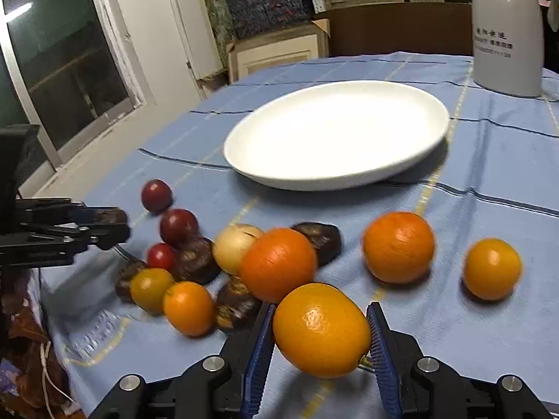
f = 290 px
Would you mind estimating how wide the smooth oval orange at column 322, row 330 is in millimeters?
Just about 38 millimetres.
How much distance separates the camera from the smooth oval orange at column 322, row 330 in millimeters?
It's 99 millimetres away.
